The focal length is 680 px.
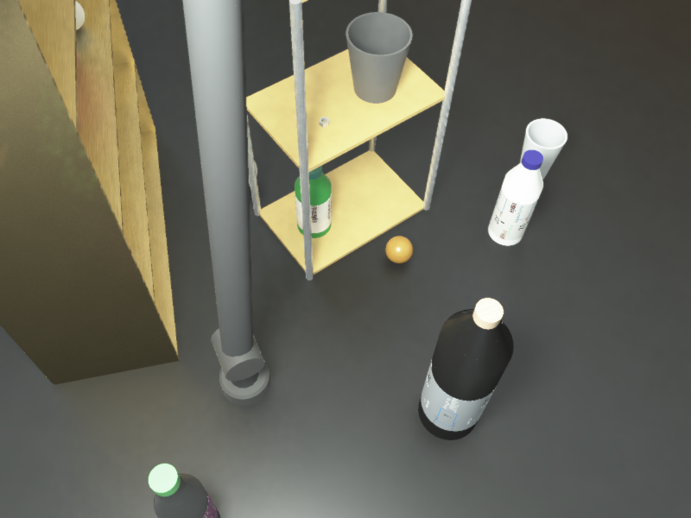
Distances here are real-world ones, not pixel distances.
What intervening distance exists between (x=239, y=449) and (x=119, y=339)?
22.8 cm

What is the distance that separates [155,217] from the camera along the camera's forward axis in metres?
1.18

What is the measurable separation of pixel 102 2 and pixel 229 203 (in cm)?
52.3

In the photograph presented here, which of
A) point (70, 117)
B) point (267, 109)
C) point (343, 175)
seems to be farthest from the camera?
point (343, 175)

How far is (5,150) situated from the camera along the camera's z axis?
0.62m

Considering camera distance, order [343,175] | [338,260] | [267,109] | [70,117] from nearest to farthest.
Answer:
[70,117] < [267,109] < [338,260] < [343,175]

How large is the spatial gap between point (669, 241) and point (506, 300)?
320 millimetres

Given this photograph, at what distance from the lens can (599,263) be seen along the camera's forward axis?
1.15m

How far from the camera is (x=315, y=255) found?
1.14m

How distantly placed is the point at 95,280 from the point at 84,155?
217 millimetres

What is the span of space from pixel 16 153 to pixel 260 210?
0.58m

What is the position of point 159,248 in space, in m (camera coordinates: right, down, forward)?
(-0.311, -0.018, 1.144)

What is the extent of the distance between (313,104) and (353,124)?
0.07 meters

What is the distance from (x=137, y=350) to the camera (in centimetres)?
98.3

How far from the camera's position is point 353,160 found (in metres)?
1.25

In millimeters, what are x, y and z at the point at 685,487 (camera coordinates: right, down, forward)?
(473, 318, 952)

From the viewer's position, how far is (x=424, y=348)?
1059 millimetres

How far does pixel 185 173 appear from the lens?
1.24 meters

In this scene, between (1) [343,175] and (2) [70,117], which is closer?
(2) [70,117]

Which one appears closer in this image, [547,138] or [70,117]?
[70,117]

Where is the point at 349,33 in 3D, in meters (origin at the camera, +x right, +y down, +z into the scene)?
(0.005, -0.301, 0.912)

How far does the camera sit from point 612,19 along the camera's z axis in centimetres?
149.2
